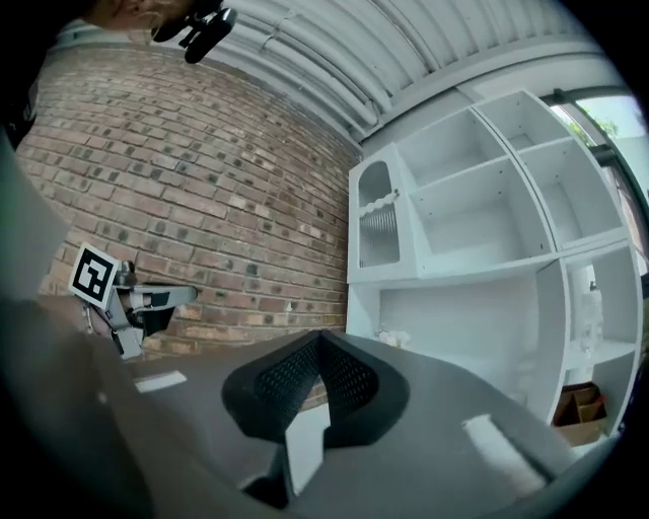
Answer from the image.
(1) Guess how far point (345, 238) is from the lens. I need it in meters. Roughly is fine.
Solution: 0.89 m
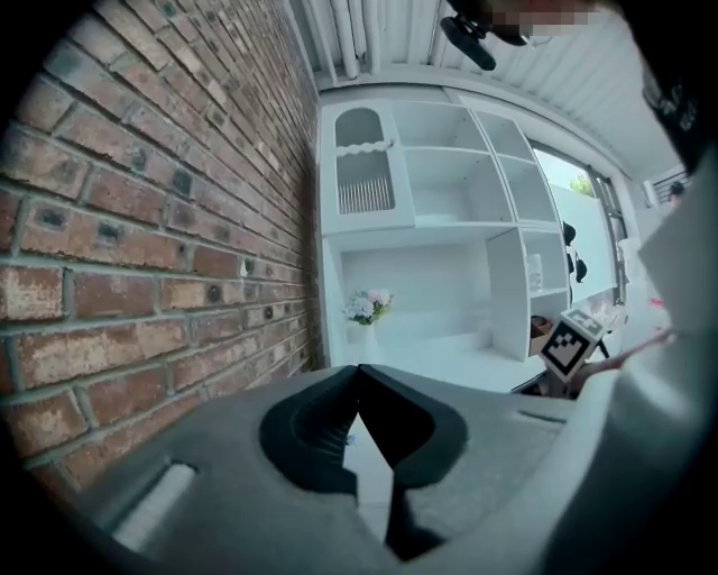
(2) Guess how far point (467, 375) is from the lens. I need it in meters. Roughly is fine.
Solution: 0.48 m
